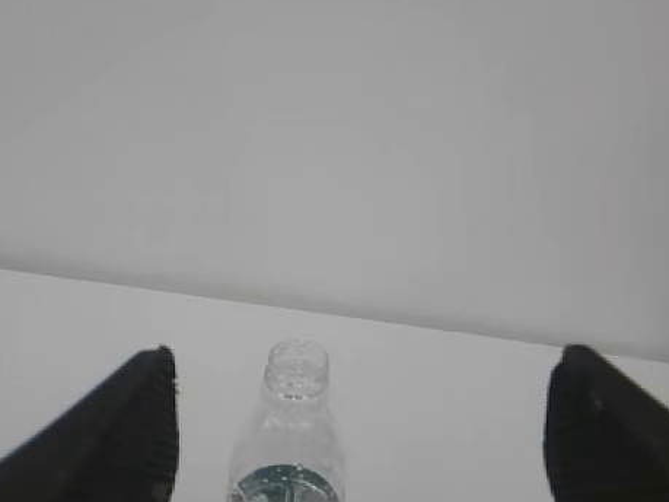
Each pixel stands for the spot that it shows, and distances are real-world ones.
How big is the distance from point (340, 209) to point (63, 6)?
0.273m

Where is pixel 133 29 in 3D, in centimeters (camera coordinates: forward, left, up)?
(56.5, 15.7, 17.3)

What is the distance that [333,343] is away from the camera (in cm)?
62.4

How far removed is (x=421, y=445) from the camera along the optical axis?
0.527m

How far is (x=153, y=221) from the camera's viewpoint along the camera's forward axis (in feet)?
2.147

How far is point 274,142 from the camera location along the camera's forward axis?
604mm

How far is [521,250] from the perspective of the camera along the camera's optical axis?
637 mm

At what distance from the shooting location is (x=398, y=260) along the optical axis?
653 millimetres

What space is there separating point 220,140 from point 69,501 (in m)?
0.545

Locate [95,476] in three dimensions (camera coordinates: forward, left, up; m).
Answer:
(0.087, 0.028, -0.026)

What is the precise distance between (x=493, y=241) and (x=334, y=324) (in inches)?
6.35

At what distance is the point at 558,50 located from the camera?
0.541 meters

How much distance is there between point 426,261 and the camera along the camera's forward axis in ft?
2.136

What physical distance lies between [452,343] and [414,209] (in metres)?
0.125

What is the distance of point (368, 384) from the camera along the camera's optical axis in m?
0.582

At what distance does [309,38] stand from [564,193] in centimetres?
25.1

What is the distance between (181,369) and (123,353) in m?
0.051

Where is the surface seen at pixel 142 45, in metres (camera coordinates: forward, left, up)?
(0.571, 0.152, 0.163)
